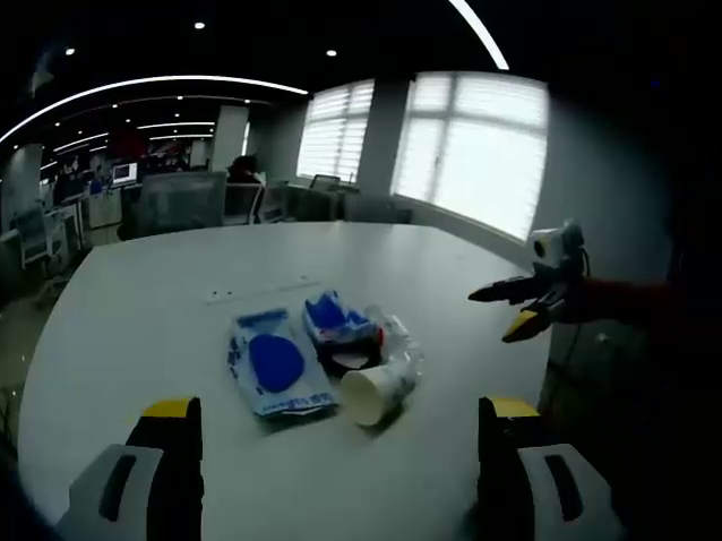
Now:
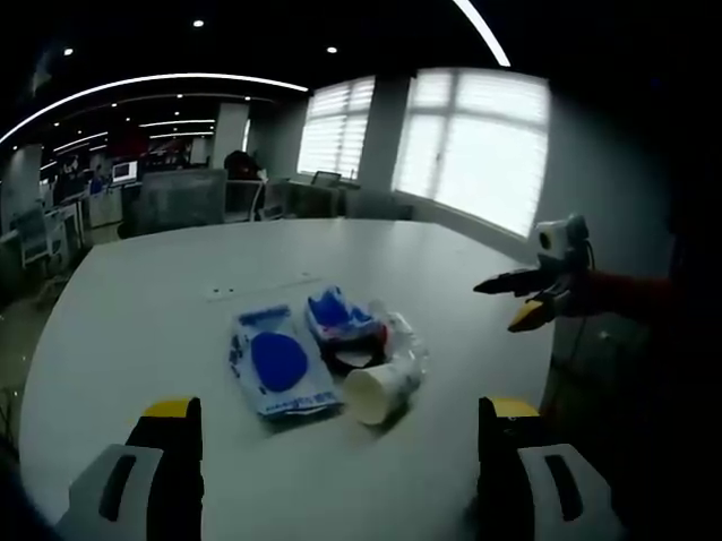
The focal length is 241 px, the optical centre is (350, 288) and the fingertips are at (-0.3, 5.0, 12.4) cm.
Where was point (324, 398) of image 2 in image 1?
[320, 399]
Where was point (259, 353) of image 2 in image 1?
[257, 355]
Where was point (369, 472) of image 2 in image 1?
[364, 471]
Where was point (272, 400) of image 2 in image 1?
[268, 400]
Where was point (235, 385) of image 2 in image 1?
[233, 385]
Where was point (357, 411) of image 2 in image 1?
[352, 412]
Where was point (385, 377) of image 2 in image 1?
[380, 379]
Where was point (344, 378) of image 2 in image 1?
[340, 379]
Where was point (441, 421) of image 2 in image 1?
[437, 423]
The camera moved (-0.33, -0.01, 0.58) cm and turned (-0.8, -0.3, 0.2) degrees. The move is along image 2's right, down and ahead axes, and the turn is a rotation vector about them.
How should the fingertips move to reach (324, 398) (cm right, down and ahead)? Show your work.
Match in image 1: (320, 399)
Lens distortion: small
Corrected for the turn = (320, 399) rotated by (0.8, 0.3, -0.2) degrees = (322, 395)
Shift in y = 395 - 398 = -3 px, too small to triangulate
Depth by eye ~ 27.8 cm
Right of the camera ~ -3.2 cm
Down from the camera ~ 13.8 cm
Offset = (right, down, depth) - fingertips = (-3.2, 13.8, 27.8) - (-0.3, 5.0, 12.4) = (-2.9, 8.8, 15.4) cm
Would the fingertips close on that exact spot? no
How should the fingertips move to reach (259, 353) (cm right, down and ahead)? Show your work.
Match in image 1: (257, 355)
Lens distortion: small
Corrected for the turn = (257, 355) rotated by (0.8, 0.3, -0.2) degrees = (259, 352)
Shift in y = 352 - 353 = -1 px, too small to triangulate
Depth by eye ~ 32.6 cm
Right of the camera ~ -13.2 cm
Down from the camera ~ 9.6 cm
Offset = (right, down, depth) - fingertips = (-13.2, 9.6, 32.6) - (-0.3, 5.0, 12.4) = (-12.9, 4.6, 20.2) cm
Would the fingertips close on that exact spot? no
